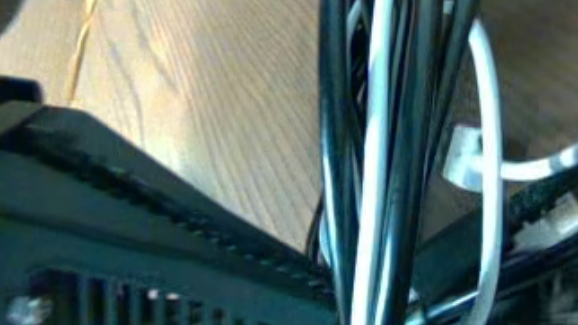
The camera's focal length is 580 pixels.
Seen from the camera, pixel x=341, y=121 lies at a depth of 8.1 cm.
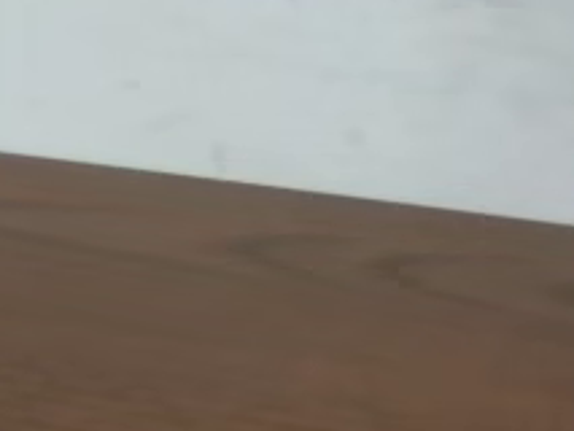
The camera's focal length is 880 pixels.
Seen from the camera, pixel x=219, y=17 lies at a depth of 57.9 cm.
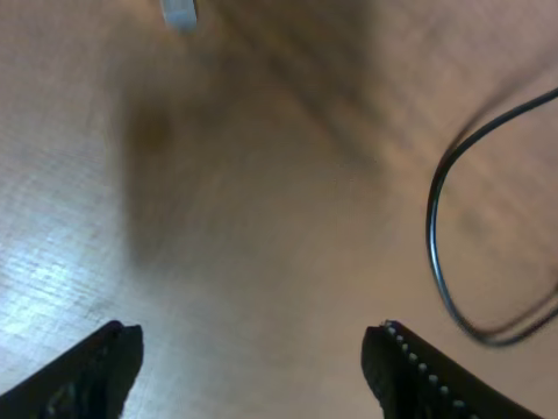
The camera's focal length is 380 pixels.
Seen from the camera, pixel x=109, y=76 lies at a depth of 14.1 cm.
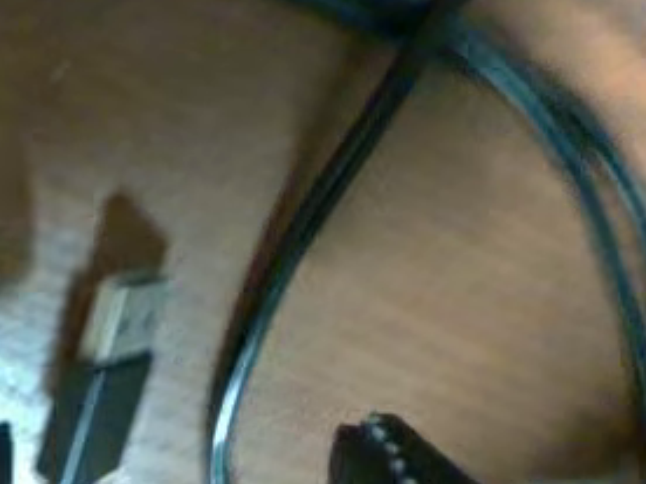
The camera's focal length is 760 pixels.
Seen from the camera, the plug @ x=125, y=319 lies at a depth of 11.5 cm.
